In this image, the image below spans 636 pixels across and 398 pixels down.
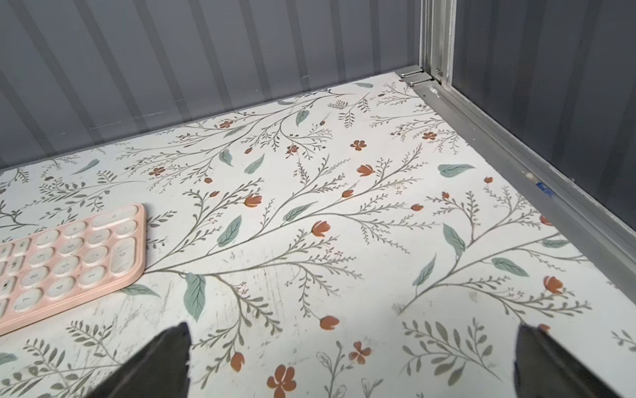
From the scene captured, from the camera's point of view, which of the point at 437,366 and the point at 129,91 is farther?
the point at 129,91

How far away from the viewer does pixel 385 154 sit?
0.34 m

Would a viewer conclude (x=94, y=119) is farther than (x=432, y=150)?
Yes

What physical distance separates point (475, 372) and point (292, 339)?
10.8 cm

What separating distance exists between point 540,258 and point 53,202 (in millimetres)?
438

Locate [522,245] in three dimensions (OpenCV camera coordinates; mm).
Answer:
(150, 31, 240)

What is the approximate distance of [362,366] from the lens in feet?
0.69

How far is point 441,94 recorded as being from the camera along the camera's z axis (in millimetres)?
451

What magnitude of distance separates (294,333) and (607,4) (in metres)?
0.33

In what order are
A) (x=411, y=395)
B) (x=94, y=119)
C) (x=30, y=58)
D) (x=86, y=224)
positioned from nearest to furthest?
(x=411, y=395)
(x=86, y=224)
(x=30, y=58)
(x=94, y=119)

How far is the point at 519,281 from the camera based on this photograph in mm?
222

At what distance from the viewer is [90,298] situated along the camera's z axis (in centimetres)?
27.6

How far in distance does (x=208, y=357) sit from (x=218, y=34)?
358mm

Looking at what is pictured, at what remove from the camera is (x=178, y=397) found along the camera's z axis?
0.325 ft

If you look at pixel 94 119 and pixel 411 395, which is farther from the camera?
pixel 94 119

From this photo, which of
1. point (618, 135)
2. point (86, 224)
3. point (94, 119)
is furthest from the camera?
point (94, 119)

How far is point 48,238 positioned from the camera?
0.31m

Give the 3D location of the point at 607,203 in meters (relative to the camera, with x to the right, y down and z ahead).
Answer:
(0.264, 0.004, 0.287)

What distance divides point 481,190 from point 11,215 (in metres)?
0.44

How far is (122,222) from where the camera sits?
316mm

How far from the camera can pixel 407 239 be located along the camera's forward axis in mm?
264

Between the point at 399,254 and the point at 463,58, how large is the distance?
1.073 feet

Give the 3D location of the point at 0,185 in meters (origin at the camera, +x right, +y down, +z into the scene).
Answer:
(-0.339, -0.018, 0.413)
